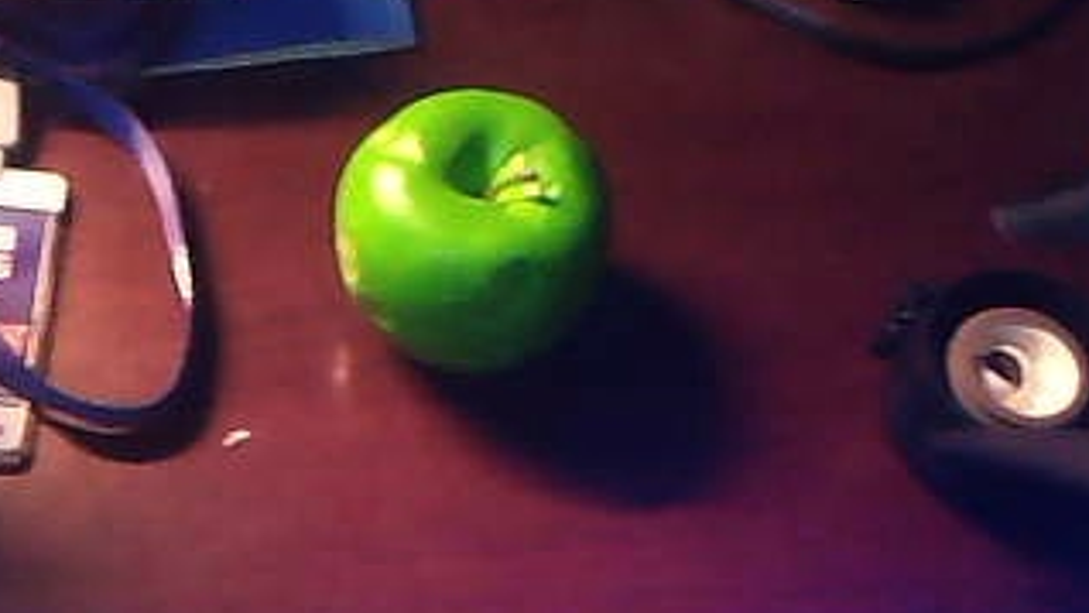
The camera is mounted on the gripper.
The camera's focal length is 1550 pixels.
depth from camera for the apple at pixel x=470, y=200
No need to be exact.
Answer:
approx. 17 in
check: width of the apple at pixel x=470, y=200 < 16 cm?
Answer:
yes
